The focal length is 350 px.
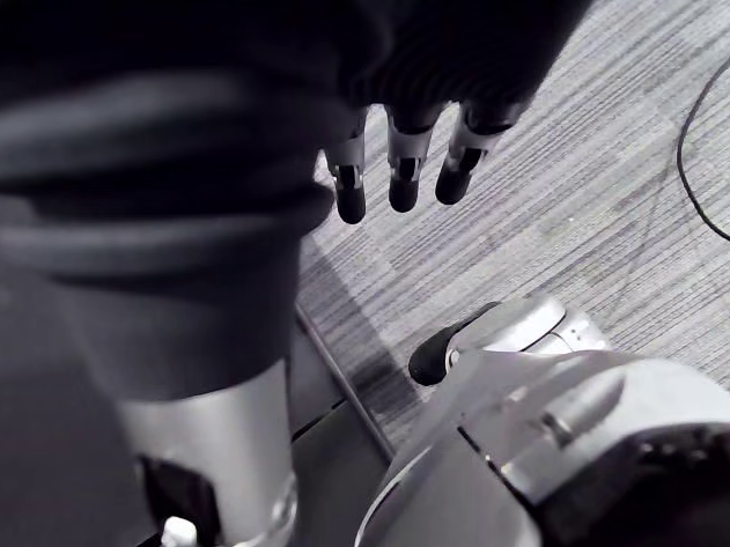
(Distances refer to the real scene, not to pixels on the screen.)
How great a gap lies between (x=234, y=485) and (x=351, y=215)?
125mm

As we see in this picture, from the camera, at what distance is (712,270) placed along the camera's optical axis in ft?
1.751

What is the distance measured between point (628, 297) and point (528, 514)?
0.604 meters

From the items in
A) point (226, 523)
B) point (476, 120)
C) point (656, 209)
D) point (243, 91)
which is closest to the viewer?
point (243, 91)

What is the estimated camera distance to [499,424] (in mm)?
104

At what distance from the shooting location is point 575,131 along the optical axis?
0.581m

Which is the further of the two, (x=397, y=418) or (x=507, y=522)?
(x=397, y=418)

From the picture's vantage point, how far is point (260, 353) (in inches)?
2.63

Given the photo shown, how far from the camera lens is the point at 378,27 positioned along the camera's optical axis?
0.178 feet

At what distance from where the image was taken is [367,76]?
0.062 meters

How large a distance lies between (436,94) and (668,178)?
2.183 feet

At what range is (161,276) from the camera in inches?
2.08

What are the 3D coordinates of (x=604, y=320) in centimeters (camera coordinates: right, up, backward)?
(37.7, -7.5, -55.8)

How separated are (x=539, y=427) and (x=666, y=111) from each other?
69.1 centimetres

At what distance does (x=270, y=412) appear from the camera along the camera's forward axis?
0.235 feet

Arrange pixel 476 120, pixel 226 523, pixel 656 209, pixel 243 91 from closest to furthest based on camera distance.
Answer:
pixel 243 91 → pixel 226 523 → pixel 476 120 → pixel 656 209

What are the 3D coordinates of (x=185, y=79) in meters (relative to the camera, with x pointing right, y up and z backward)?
(-0.022, 0.023, -0.043)

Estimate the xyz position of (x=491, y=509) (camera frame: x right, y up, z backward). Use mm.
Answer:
(32, -60, -87)

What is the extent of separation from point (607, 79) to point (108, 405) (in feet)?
2.534

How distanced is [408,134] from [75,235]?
0.381ft

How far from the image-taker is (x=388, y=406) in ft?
2.000

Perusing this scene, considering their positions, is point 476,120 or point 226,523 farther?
point 476,120

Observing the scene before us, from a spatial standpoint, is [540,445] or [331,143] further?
[540,445]
